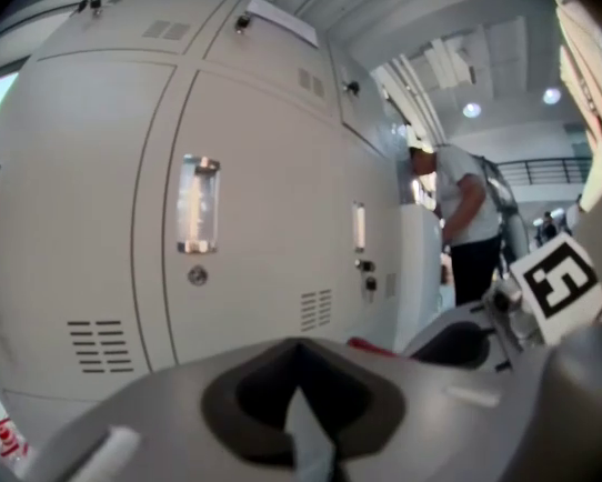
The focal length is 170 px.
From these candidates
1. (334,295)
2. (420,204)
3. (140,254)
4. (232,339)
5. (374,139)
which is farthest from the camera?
(420,204)

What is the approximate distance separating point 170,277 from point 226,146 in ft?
0.537

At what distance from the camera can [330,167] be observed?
29.5cm

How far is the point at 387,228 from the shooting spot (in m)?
0.428

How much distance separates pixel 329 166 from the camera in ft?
0.965

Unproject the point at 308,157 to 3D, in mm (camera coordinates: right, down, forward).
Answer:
(12, -139, 263)

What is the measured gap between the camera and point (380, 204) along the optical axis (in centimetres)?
40.9

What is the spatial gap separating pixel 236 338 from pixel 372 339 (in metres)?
0.354

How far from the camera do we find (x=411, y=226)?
0.496 metres

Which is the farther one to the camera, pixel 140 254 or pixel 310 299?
pixel 310 299

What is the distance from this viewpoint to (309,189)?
0.852ft

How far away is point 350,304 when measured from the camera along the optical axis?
1.020ft

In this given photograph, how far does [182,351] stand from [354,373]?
0.185 m

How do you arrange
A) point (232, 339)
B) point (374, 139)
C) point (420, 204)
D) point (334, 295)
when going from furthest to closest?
point (420, 204)
point (374, 139)
point (334, 295)
point (232, 339)

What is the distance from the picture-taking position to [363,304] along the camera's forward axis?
1.119ft

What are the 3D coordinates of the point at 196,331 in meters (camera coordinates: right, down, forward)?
(-0.115, 0.098, 0.149)

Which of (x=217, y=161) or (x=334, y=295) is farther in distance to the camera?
(x=334, y=295)

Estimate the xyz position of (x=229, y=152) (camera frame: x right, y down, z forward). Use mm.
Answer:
(-87, -110, 185)

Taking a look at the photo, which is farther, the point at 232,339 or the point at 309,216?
the point at 309,216

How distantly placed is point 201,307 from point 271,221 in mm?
133

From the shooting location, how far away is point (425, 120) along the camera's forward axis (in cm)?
373.6

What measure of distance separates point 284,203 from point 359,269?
0.207 meters

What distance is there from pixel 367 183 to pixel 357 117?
0.188 metres
